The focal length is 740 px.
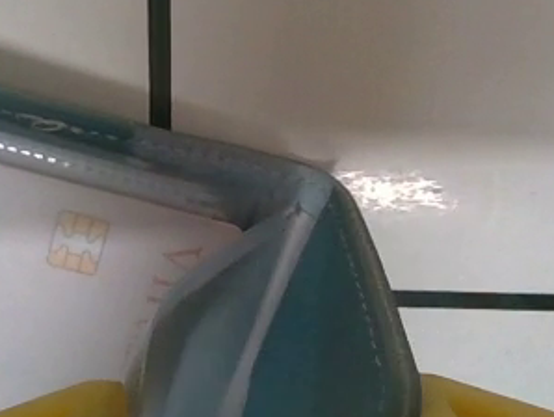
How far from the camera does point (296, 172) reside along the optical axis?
0.133 m

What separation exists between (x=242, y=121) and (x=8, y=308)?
53 millimetres

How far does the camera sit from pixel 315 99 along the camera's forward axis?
0.132 m

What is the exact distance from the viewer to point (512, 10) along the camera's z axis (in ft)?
0.413

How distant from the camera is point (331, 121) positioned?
134mm

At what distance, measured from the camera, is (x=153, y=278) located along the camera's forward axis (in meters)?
0.129

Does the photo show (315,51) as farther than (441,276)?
No

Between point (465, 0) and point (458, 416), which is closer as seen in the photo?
point (458, 416)

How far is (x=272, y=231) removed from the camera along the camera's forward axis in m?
0.129

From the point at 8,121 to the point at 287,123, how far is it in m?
0.049

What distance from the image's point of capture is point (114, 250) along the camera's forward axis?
0.126m

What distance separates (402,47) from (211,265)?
5.1 cm

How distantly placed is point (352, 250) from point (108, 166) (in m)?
0.043

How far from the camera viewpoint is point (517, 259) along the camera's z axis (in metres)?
0.148

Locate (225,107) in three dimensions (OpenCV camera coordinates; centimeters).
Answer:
(-0.9, -1.8, 13.2)

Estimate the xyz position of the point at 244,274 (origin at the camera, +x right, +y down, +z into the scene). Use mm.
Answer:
(-6, 11, 129)

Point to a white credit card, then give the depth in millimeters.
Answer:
(21, 254), 126 millimeters

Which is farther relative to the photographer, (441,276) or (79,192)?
(441,276)
